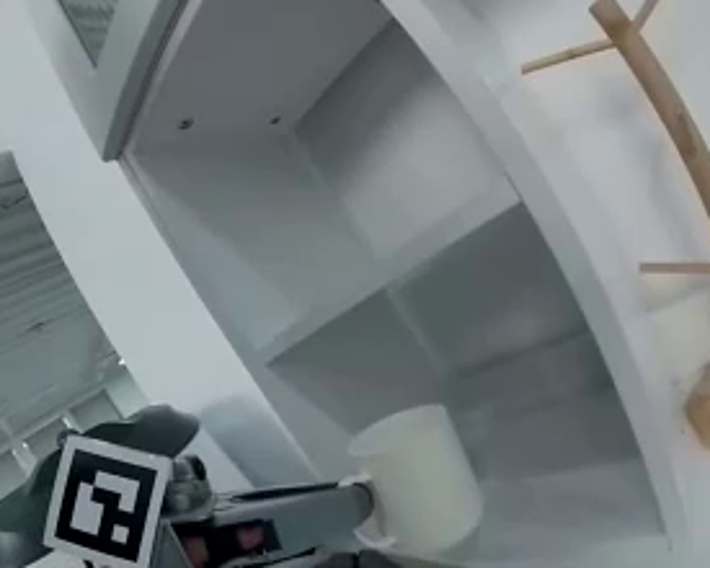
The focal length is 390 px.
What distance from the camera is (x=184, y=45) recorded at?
0.917 feet

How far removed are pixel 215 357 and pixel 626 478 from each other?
819 mm

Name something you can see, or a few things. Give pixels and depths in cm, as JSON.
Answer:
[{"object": "cup", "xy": [422, 476], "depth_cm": 24.0}, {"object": "shelf", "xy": [385, 329], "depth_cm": 47.7}]

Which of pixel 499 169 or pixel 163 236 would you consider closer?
pixel 163 236

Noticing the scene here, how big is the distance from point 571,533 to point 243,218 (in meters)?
0.421

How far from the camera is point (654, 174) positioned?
1.049 ft

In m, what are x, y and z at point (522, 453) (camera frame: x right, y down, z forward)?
(0.184, 0.177, 0.374)

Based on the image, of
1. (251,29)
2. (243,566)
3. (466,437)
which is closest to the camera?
(243,566)

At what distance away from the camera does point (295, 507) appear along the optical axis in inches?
8.00

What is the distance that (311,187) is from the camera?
1.666ft

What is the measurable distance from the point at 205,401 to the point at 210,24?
917 mm

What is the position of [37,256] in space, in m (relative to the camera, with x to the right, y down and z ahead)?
(-2.204, -0.279, 2.329)

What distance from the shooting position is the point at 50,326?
322.9 centimetres

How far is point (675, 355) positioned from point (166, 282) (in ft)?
3.116

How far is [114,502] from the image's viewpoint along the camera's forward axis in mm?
163

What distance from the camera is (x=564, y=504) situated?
10.54 inches

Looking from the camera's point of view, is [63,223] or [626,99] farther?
[63,223]

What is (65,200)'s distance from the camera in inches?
43.16
